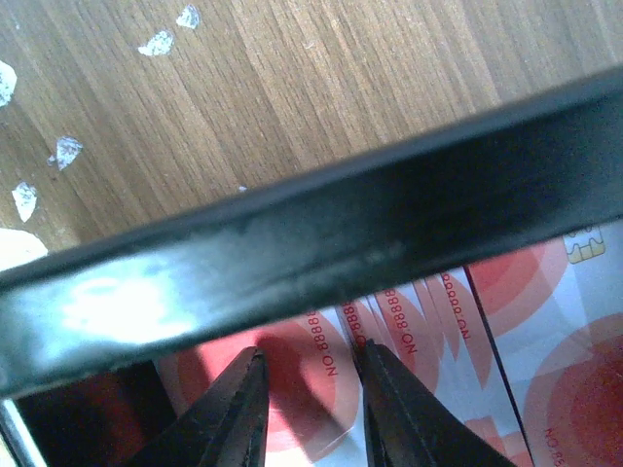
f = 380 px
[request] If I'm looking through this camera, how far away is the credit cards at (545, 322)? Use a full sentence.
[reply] The estimated depth of the credit cards at (545, 322) from the camera is 106 mm.
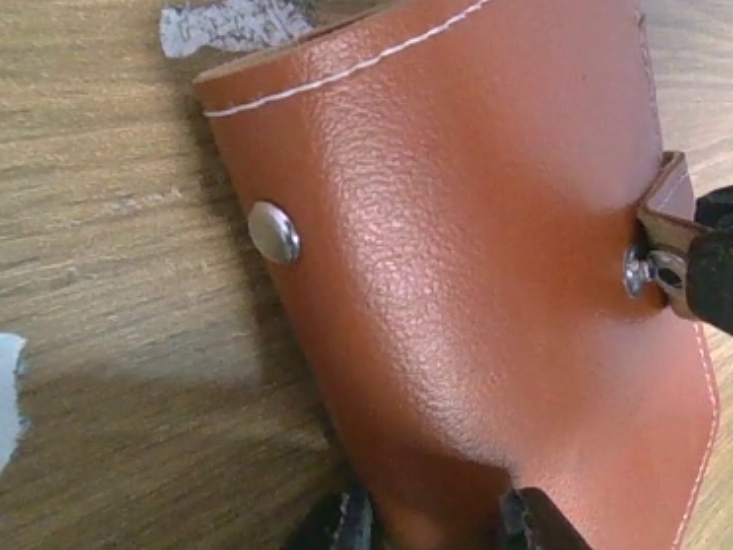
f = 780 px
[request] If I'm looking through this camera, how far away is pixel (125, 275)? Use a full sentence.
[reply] The estimated depth of pixel (125, 275) from the camera is 76 mm.
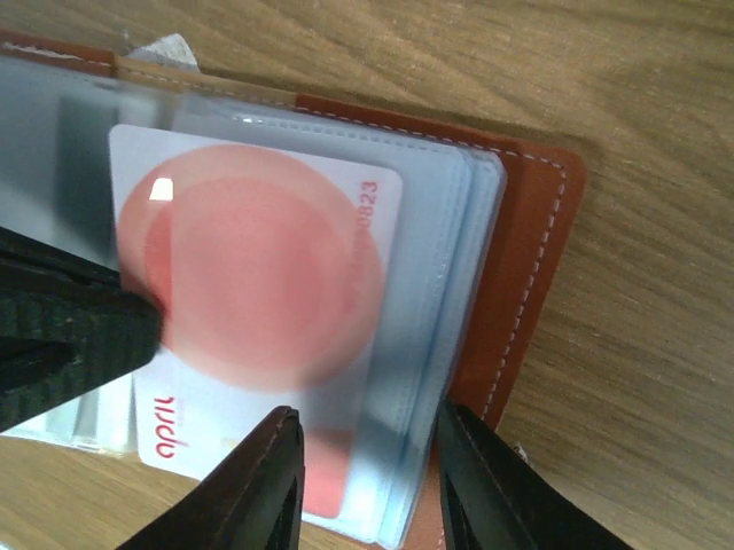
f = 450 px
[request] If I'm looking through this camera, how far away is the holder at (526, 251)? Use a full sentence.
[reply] The estimated depth of the holder at (526, 251) from the camera is 87 mm.
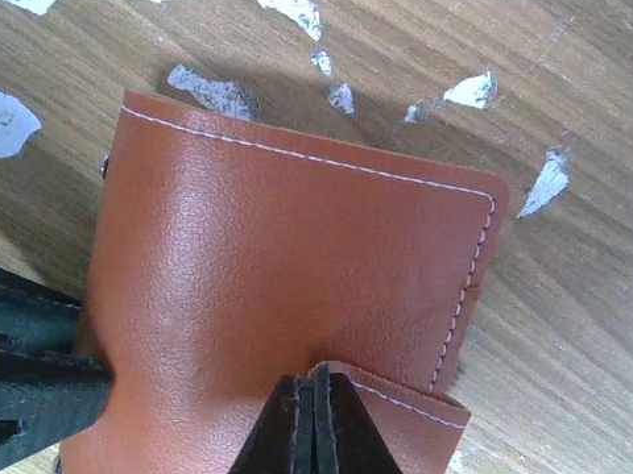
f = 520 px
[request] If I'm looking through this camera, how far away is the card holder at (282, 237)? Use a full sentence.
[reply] The estimated depth of the card holder at (282, 237) from the camera is 95 mm.
